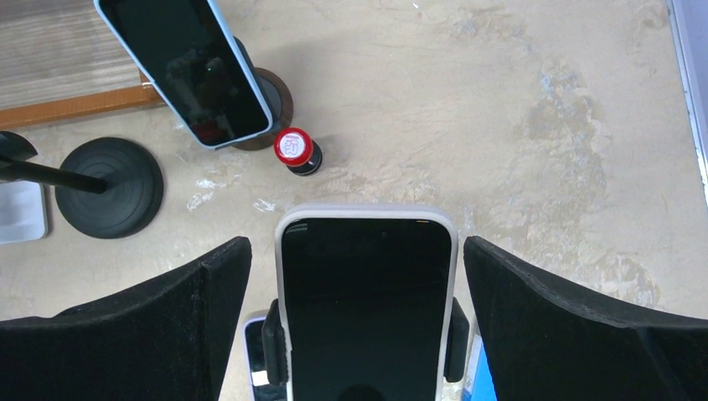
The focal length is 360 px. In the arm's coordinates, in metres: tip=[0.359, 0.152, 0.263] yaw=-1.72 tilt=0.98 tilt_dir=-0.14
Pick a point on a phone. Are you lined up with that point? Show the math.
Phone: at (173, 33)
Where the gripper would land if lowered vertically: (356, 243)
Error right in the image: about -0.139 m
Error up in the image: about 0.153 m
Image right, in the arm's axes = (cos(yaw), sin(yaw)) = (cos(-1.72), sin(-1.72)) = (-0.149, -0.989)
Image up, in the arm's axes = (-sin(yaw), cos(yaw)) = (0.989, -0.149)
Move = error right * image right + error up * image up = -0.139 * (-0.149, -0.989) + 0.153 * (0.989, -0.149) = (0.172, 0.115) m
Goal = tip + move = (0.359, 0.152) + (0.172, 0.115) = (0.531, 0.267) m
Length of the move = sqrt(0.172^2 + 0.115^2) = 0.207 m
Lined up (within 0.02 m)? 0.207 >= 0.02, so no
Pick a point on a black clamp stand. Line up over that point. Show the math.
Black clamp stand: at (107, 180)
Where the gripper would land if lowered vertically: (356, 243)
Error right in the image: about -0.274 m
Error up in the image: about 0.064 m
Image right, in the arm's axes = (cos(yaw), sin(yaw)) = (cos(-1.72), sin(-1.72)) = (-0.149, -0.989)
Image up, in the arm's axes = (-sin(yaw), cos(yaw)) = (0.989, -0.149)
Move = error right * image right + error up * image up = -0.274 * (-0.149, -0.989) + 0.064 * (0.989, -0.149) = (0.104, 0.261) m
Goal = tip + move = (0.359, 0.152) + (0.104, 0.261) = (0.463, 0.413) m
Length of the move = sqrt(0.104^2 + 0.261^2) = 0.281 m
Lined up to begin with (within 0.02 m)? 0.281 >= 0.02, so no
